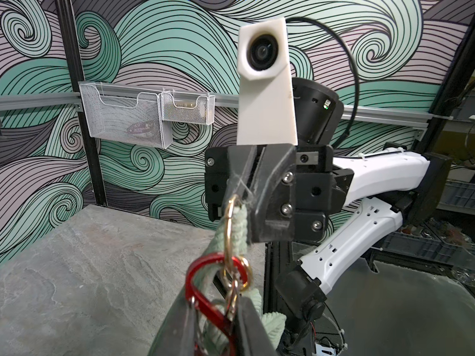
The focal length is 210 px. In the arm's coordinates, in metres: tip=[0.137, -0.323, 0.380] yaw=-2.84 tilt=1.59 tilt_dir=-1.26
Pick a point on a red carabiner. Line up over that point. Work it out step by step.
Red carabiner: pixel (203, 290)
Going straight down, the gripper lands at: (214, 308)
Gap right in the picture ≈ -0.006 m
Gap up in the picture ≈ -0.001 m
Picture right, in the arm's axes = (cos(yaw), sin(yaw)) = (cos(-2.84), sin(-2.84)) = (-0.955, -0.297)
Picture up, in the arm's axes = (-sin(yaw), cos(yaw)) = (0.297, -0.955)
Move = gap right × picture right + gap up × picture up = -0.006 × (-0.955, -0.297) + (-0.001) × (0.297, -0.955) = (0.005, 0.003) m
New position = tip + move = (0.137, -0.323) + (0.005, 0.003) = (0.142, -0.320) m
Length of the move = √(0.005² + 0.003²) = 0.006 m
Lined up to begin with (within 0.02 m)? 0.006 < 0.02, so yes
